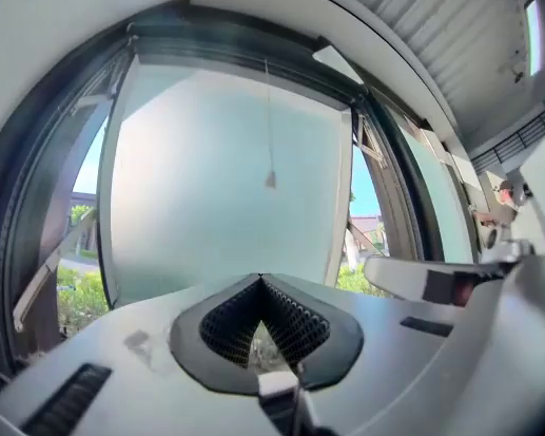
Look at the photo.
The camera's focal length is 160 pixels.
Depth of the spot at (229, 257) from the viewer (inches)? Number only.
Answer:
18.1
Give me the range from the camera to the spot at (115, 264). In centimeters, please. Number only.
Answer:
32.8
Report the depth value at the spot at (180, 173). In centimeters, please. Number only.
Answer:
36.9
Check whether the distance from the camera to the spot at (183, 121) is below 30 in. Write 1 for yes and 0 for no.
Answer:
1
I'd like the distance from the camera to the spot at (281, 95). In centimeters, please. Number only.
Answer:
44.3
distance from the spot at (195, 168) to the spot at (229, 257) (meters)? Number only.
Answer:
0.272
